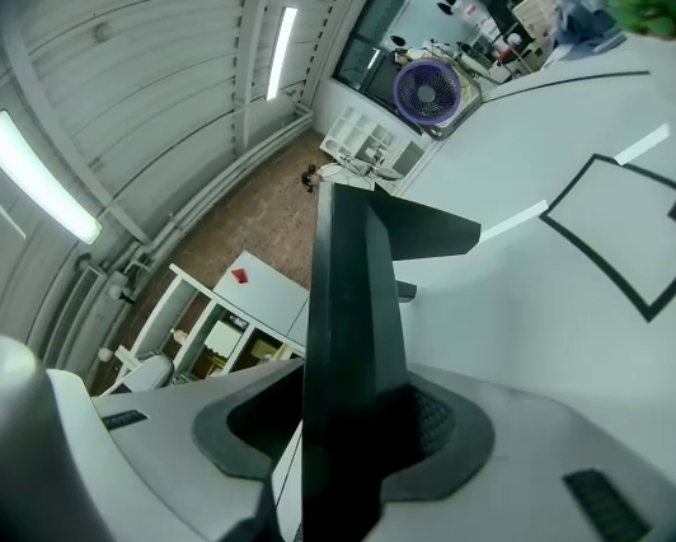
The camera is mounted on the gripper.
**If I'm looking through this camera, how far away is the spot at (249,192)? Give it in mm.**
2773 mm.

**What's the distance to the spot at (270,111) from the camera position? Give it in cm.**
262.5 cm.

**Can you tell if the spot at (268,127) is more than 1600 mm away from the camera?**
Yes.

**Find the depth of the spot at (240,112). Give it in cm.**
197.9 cm.

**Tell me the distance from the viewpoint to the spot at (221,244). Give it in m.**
2.426 m.

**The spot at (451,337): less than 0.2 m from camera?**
Yes.

